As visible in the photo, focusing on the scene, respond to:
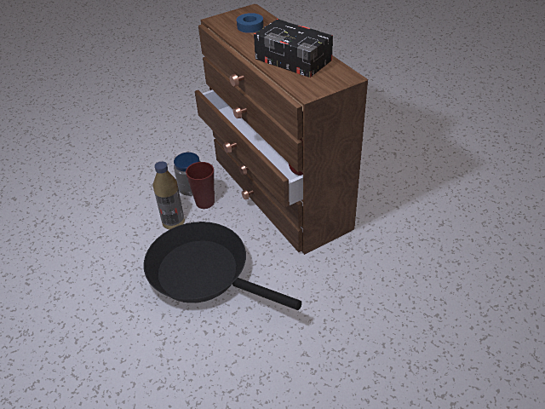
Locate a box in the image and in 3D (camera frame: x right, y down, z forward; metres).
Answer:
(293, 47), at (0.042, -0.313, 1.114)

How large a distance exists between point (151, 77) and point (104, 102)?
0.667ft

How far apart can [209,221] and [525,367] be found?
0.81 meters

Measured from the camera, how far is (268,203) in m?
1.40

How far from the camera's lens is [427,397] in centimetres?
108.1

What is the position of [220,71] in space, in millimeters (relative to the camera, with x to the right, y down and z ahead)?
(-127, -322, 1350)

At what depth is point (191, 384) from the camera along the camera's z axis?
1.12 meters

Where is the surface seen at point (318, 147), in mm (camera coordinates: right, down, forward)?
(96, -118, 1159)

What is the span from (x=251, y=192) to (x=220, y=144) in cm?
19.1

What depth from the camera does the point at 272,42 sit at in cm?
113.9

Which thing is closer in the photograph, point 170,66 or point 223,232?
point 223,232

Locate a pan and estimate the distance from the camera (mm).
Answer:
(202, 264), 1344 mm

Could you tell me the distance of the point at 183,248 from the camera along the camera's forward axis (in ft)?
4.54

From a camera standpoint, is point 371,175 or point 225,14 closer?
point 225,14

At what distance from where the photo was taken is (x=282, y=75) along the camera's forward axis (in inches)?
45.13

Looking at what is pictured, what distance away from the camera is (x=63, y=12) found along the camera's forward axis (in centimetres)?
242.9

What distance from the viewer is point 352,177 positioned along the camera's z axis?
128.1 cm

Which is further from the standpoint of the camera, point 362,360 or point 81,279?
point 81,279

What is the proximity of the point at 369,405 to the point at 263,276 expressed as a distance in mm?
384
